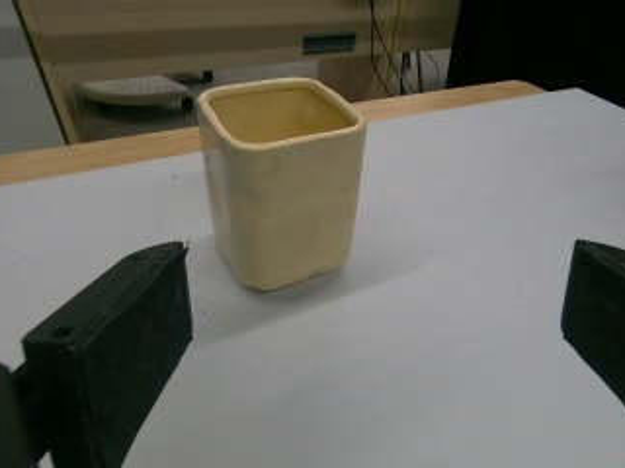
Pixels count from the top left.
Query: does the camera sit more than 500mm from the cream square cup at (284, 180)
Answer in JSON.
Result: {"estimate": false}
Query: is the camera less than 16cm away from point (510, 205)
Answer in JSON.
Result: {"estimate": false}
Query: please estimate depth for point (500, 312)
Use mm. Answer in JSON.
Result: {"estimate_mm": 274}
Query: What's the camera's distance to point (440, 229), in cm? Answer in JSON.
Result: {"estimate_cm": 34.0}
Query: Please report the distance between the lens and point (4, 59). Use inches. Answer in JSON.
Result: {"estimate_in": 44.1}
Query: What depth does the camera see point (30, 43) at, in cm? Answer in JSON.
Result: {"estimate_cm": 113.3}
